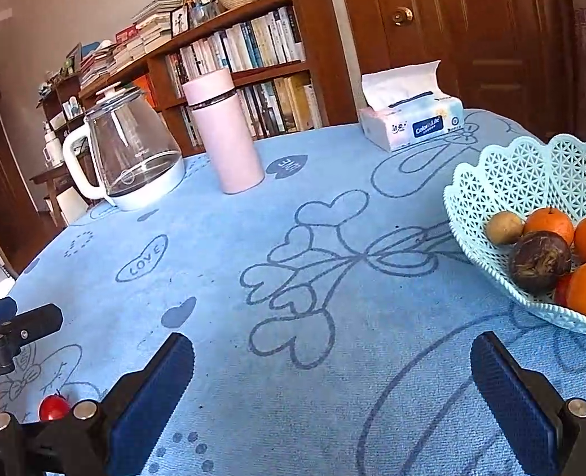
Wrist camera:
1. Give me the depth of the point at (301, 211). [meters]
0.360 meters
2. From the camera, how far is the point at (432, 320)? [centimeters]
19.8 centimeters
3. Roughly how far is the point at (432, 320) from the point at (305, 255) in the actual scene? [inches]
5.1 inches
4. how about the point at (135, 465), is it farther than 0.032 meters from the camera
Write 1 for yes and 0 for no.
1
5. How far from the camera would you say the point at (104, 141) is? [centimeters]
49.5 centimeters
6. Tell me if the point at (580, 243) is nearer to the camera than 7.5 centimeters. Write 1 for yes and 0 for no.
0
